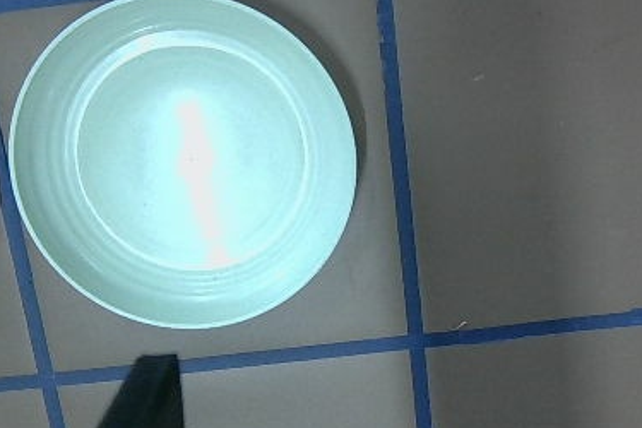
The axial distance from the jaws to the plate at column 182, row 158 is 12 inches.
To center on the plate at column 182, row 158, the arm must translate left.
